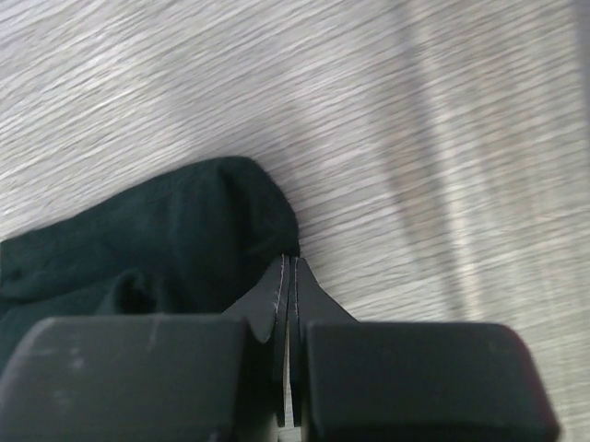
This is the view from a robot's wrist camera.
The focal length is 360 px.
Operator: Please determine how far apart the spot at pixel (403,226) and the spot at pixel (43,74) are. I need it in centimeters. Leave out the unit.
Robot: 16.4
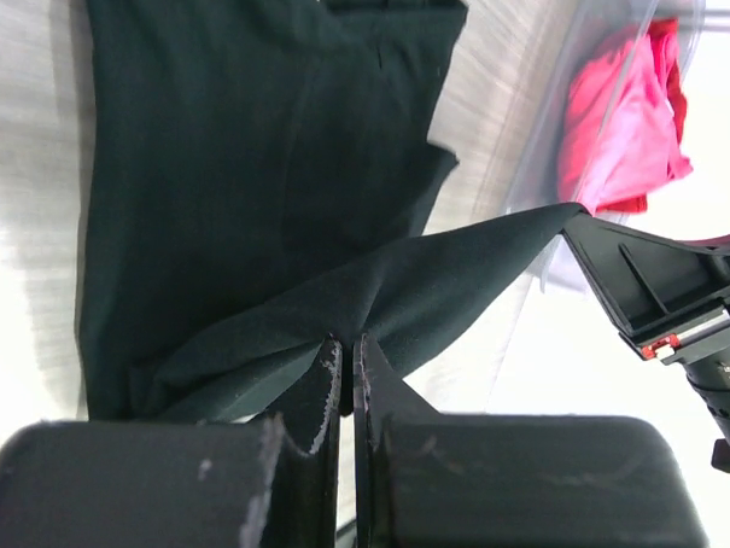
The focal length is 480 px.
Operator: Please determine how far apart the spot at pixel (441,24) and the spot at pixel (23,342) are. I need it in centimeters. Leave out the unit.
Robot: 32.8
